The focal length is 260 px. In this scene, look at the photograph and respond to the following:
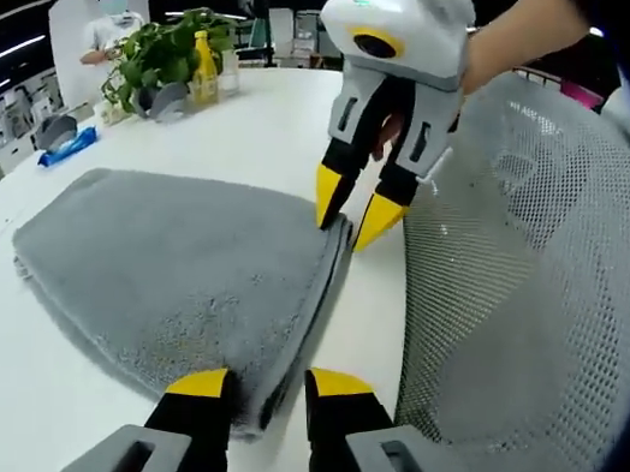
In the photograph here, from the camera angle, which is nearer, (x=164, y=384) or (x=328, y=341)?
(x=164, y=384)

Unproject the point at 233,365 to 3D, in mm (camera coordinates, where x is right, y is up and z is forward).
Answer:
(-38, -63, 107)

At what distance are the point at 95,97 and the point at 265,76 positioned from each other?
99.56 inches

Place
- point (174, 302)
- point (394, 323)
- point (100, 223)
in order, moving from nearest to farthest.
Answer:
point (174, 302)
point (394, 323)
point (100, 223)

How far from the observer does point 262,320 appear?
0.129 m

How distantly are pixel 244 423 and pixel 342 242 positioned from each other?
5.47 inches

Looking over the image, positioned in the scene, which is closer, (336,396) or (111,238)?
(336,396)

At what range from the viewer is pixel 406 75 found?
4.99 inches

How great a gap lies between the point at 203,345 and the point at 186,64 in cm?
61.3

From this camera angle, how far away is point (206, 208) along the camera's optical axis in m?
0.201

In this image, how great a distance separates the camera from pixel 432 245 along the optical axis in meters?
0.201

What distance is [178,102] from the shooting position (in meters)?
0.463

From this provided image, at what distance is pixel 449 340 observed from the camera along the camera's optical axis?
5.36 inches

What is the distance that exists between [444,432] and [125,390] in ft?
0.584

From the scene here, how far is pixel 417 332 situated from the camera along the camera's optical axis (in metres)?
0.147

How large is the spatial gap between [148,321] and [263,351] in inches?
2.66

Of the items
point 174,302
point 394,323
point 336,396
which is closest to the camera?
point 336,396

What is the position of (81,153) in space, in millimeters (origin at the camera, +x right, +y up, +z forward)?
(-508, 205, 366)

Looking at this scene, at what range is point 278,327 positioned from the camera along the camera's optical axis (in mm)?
128

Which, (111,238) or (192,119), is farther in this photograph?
(192,119)

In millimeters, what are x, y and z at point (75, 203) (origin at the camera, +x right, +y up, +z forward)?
(-270, 45, 193)

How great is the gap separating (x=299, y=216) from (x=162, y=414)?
16.8 cm

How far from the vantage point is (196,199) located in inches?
8.24
